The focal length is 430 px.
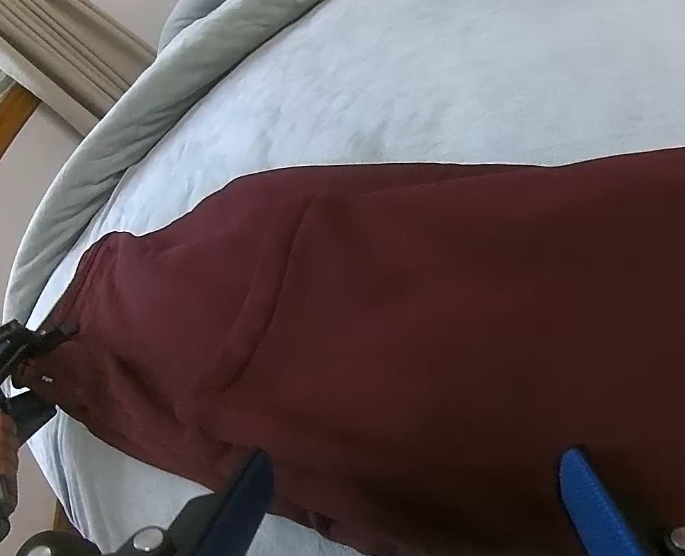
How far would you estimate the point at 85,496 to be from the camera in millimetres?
328

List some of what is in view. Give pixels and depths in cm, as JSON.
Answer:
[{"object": "maroon pants", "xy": [520, 331], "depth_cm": 14.7}, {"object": "pale fleecy bed cover", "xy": [554, 26], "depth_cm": 27.3}]

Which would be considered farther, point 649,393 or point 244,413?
point 244,413

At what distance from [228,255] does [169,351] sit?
0.074 m

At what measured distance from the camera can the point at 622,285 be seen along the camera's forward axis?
131 millimetres

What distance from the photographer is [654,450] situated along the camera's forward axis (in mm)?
100

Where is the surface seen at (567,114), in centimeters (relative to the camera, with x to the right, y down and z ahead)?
(12.7, -10.2, 21.6)

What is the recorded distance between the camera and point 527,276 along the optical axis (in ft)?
0.512

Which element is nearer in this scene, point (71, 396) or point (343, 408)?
point (343, 408)

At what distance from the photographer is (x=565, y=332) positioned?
5.38 inches

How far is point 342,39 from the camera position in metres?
0.493

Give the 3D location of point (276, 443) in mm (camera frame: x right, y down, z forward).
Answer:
(-33, 76, 188)

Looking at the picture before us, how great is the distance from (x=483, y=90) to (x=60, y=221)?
29.84 inches

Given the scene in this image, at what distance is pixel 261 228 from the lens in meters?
0.267

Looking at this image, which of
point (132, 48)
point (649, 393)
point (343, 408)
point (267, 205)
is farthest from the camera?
point (132, 48)

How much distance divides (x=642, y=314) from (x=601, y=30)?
252mm

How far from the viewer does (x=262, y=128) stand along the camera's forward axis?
17.72 inches
